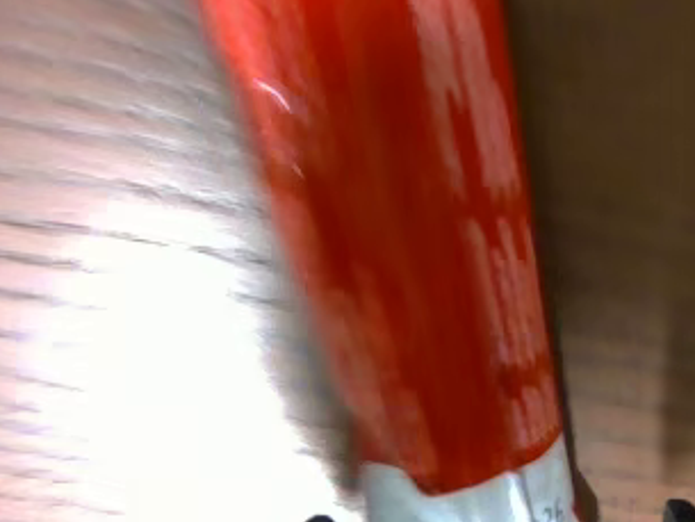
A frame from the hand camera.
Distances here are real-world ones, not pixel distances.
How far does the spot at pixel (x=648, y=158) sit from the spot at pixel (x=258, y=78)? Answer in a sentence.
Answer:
A straight line from the spot at pixel (x=258, y=78) to the spot at pixel (x=648, y=158) would be 4.4 cm long.
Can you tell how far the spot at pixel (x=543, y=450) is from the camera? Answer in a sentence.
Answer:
The spot at pixel (x=543, y=450) is at a depth of 8.9 cm.
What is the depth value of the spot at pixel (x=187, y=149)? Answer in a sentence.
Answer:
In camera coordinates, the spot at pixel (x=187, y=149) has a depth of 8.8 cm.
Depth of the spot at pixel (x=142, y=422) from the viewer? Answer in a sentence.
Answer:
The spot at pixel (x=142, y=422) sits 10.1 cm from the camera.
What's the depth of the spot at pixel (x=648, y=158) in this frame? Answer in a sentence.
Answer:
The scene depth at the spot at pixel (x=648, y=158) is 8.3 cm.
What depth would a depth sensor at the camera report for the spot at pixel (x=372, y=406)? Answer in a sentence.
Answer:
The spot at pixel (x=372, y=406) has a depth from the camera of 8.9 cm.
